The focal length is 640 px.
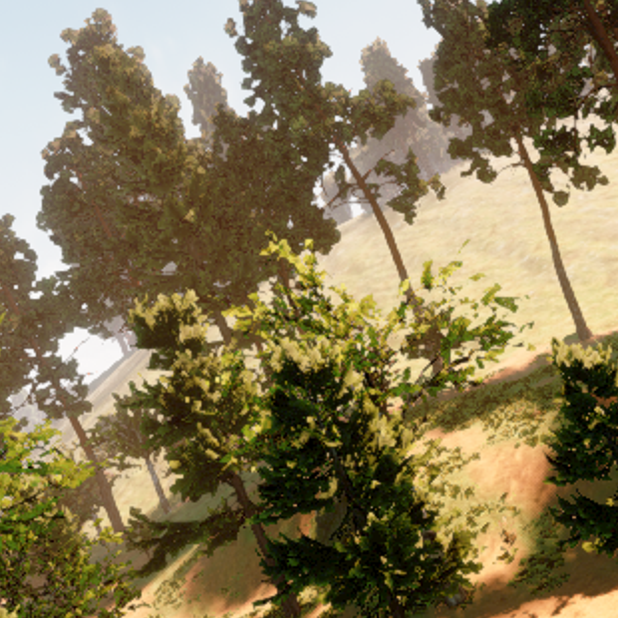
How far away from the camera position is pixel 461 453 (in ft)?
86.7

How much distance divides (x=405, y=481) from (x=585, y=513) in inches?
141

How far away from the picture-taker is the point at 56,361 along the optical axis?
167 ft

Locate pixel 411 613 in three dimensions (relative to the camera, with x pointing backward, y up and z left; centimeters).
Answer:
(-2010, -930, -330)

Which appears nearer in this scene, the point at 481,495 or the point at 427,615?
the point at 427,615

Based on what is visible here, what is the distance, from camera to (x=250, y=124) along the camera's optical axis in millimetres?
46131

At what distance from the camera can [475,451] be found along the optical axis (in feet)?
84.8

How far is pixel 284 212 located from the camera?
4585 centimetres

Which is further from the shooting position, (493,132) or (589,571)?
(493,132)

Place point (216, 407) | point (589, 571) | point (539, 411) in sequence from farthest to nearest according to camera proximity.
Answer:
point (216, 407), point (539, 411), point (589, 571)

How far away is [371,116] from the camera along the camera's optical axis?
39.9m

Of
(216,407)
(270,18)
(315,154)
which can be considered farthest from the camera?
(270,18)

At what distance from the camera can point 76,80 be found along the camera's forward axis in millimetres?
61299

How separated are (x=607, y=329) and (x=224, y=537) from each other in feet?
81.6

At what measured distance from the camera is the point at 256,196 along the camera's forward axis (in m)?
44.7

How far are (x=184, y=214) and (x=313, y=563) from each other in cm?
3470

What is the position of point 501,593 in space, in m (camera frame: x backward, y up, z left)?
(-18.82, -8.31, -5.77)

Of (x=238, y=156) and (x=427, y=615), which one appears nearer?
(x=427, y=615)

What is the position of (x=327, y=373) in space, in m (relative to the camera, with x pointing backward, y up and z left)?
(-14.89, -1.44, -0.53)

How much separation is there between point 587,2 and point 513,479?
1893cm

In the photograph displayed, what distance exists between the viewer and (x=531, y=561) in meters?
19.7

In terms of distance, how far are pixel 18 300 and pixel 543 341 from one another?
40447mm

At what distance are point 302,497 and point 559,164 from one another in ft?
100
